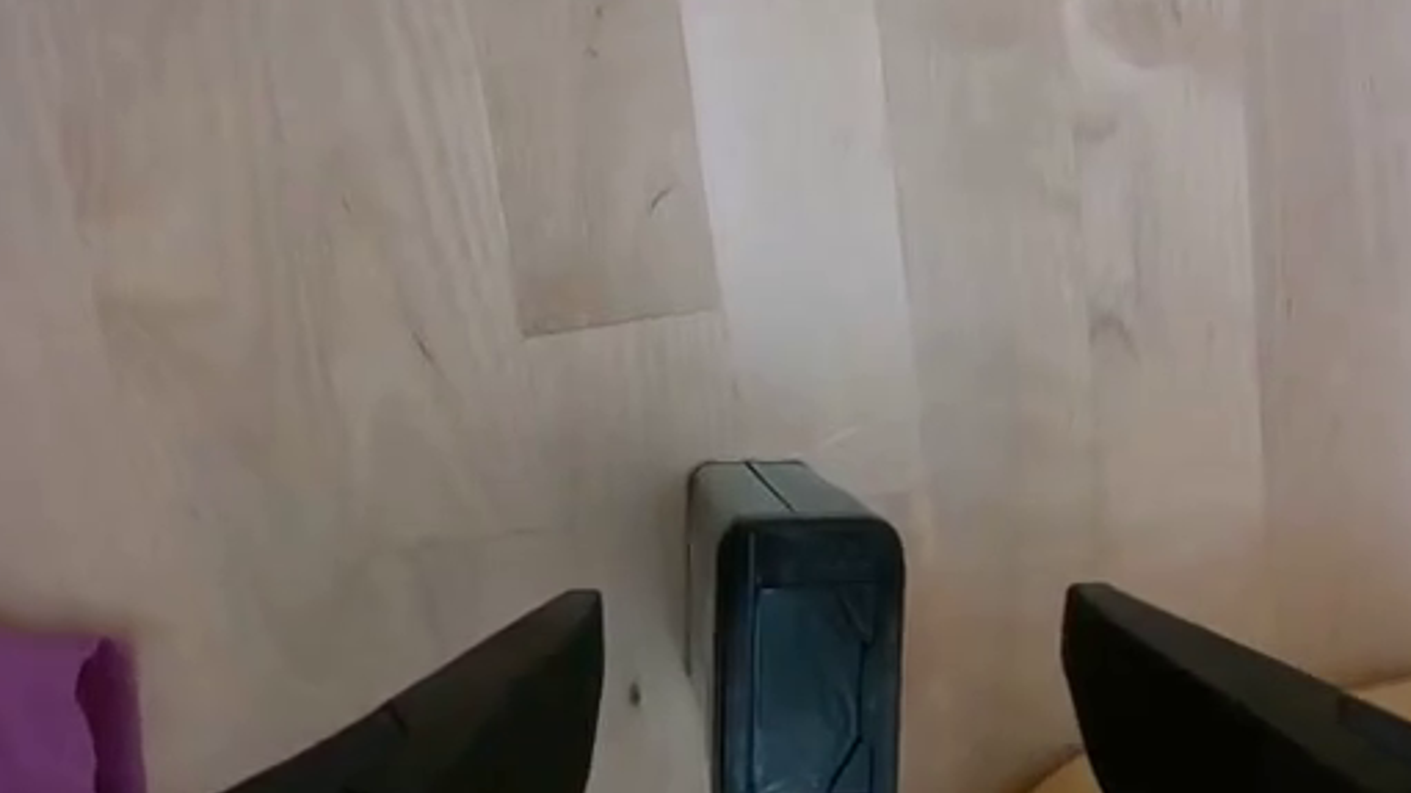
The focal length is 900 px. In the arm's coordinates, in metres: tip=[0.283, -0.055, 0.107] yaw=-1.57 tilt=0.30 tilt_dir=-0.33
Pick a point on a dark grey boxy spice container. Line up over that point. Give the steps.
Dark grey boxy spice container: at (796, 647)
Spot straight below the gripper: (797, 582)
Offset right in the picture ~ -0.001 m
Offset up in the picture ~ -0.010 m
Picture right, in the arm's axes = (cos(yaw), sin(yaw)) = (cos(-1.57), sin(-1.57)) = (0.001, -1.000)
Picture up, in the arm's axes = (-sin(yaw), cos(yaw)) = (1.000, 0.001)
Move = offset right * picture right + offset up * picture up = -0.001 * (0.001, -1.000) + (-0.010) * (1.000, 0.001) = (-0.010, 0.001) m
Target = tip + move = (0.283, -0.055) + (-0.010, 0.001) = (0.273, -0.054) m
Distance to move = sqrt((-0.010)**2 + 0.001**2) = 0.010 m
Lined up before the move (within 0.02 m)? 0.010 < 0.02, so yes
